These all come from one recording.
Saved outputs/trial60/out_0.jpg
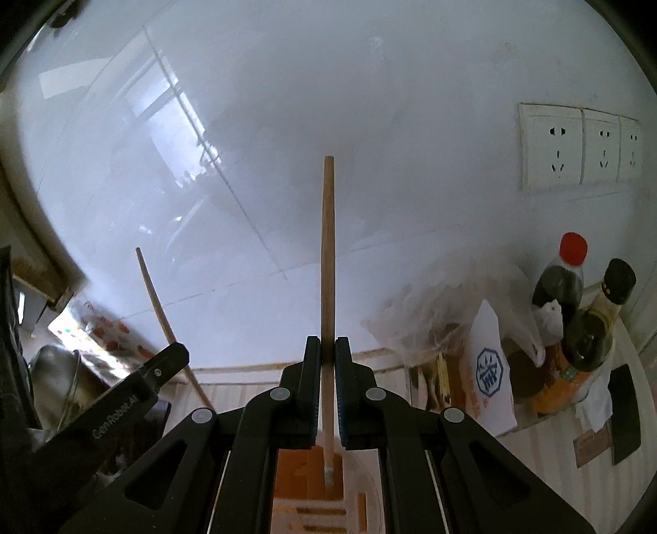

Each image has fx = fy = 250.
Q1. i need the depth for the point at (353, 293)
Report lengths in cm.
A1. 28.4 cm

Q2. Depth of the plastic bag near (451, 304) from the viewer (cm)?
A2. 24.3 cm

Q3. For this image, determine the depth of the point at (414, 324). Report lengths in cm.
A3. 25.6 cm

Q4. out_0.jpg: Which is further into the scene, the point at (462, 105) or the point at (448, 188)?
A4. the point at (448, 188)

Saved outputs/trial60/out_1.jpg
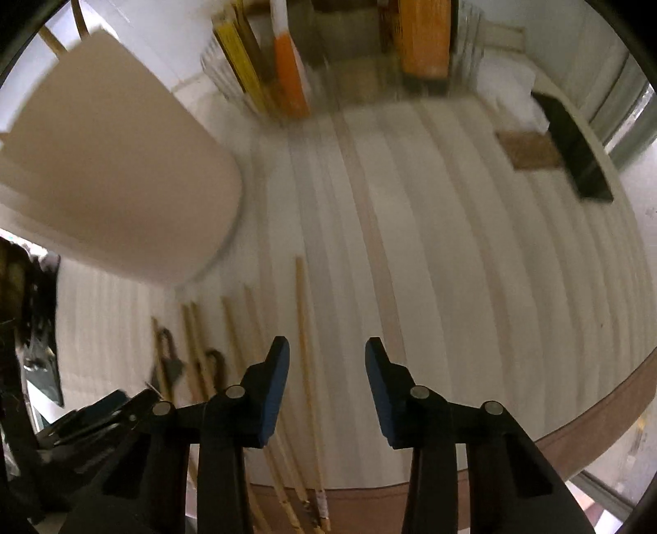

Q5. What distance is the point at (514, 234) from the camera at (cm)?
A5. 15.4 cm

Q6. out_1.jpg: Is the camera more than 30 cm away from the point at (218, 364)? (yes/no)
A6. no

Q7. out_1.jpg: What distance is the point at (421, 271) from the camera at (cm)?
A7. 16.7 cm

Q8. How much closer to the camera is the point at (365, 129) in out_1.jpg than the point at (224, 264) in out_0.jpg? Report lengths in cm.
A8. 6.4 cm

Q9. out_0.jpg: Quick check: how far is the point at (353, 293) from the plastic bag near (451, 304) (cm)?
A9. 11.1 cm

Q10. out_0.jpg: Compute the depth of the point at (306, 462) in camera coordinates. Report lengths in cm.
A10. 15.5 cm

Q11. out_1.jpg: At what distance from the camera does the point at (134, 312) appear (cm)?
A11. 22.4 cm

